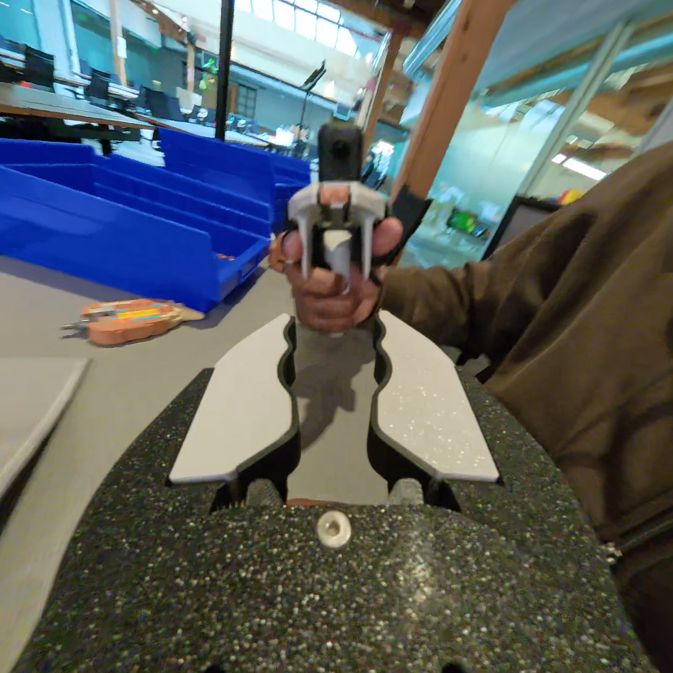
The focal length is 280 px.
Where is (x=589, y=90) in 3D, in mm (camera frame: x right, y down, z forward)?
(2007, -1951, 2241)

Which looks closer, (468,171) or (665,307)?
(665,307)

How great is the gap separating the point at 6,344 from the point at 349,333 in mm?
334

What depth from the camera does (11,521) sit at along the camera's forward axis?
0.144m

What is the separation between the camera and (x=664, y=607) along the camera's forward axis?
16.4 cm

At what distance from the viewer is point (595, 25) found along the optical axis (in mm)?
2128

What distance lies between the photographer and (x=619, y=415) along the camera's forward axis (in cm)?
19.8

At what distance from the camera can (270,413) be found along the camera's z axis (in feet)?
0.252

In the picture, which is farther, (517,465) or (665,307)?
(665,307)

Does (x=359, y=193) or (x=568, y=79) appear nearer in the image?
(x=359, y=193)

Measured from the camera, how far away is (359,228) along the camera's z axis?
236mm

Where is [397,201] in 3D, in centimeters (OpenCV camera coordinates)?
(26.5, -58.8, 123.0)

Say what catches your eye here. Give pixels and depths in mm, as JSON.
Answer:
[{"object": "partly built orange-brown lego model", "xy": [127, 320], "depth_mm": 265}, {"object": "grey table", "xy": [145, 382], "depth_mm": 236}, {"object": "grey board", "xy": [36, 400], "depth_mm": 193}]

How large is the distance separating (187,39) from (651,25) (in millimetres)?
6394

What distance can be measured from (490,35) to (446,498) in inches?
75.91

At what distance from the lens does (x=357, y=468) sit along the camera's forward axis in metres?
0.229

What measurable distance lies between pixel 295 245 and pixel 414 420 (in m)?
0.160

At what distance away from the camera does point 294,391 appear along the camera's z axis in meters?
0.279
